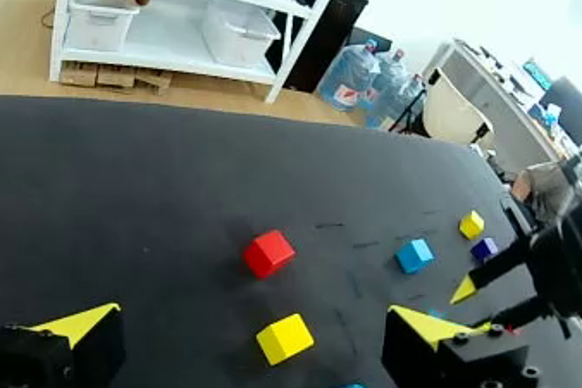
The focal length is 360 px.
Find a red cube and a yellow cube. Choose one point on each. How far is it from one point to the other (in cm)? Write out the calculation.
Red cube: pixel (267, 252), depth ≈ 31.7 cm
Yellow cube: pixel (283, 338), depth ≈ 26.6 cm
Gap in the image plane ≈ 6.1 cm
Depth gap = 31.7 - 26.6 = 5.1 cm
Distance = sqrt(gap in the image plane^2 + depth gap^2) = sqrt(6.1^2 + 5.1^2) = 8.0 cm
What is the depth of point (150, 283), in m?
0.285
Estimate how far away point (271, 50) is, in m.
1.941
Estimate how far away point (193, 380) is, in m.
0.244
